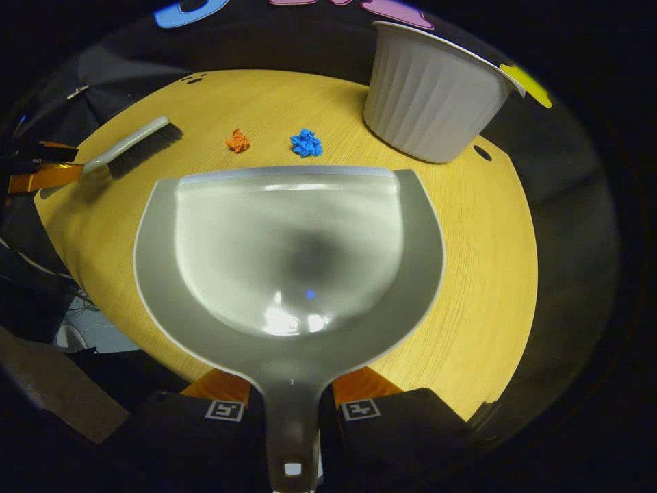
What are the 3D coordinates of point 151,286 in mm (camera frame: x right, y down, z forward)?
(-112, 29, 105)

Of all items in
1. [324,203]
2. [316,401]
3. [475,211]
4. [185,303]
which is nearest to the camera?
[316,401]

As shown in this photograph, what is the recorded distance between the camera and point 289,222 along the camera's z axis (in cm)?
16.1

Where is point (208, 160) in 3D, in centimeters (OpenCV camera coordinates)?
(-15.9, -13.7, 24.7)

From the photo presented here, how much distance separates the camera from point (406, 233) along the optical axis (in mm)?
168

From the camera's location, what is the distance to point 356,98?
0.380 meters

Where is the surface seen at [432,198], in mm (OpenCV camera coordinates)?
(147, -74, 277)

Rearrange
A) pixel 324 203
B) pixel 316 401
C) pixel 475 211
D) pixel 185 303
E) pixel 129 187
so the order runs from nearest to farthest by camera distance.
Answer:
pixel 316 401 < pixel 185 303 < pixel 324 203 < pixel 129 187 < pixel 475 211

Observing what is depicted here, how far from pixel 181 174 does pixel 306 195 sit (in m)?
0.200

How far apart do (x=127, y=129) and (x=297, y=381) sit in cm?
59.9

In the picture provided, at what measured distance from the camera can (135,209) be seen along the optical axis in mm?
200

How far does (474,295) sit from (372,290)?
0.571ft

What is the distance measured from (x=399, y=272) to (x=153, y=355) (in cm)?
24.8

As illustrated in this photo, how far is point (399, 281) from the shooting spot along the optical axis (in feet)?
0.508

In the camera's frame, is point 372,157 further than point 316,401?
Yes

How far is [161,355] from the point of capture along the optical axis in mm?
143

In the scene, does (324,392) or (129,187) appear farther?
(129,187)

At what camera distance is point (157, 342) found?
0.485ft

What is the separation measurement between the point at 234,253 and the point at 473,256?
0.286 metres

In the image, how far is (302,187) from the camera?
16.5cm

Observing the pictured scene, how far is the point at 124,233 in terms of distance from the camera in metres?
0.184

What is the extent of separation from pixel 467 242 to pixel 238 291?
284 mm

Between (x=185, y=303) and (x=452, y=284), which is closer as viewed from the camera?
(x=185, y=303)
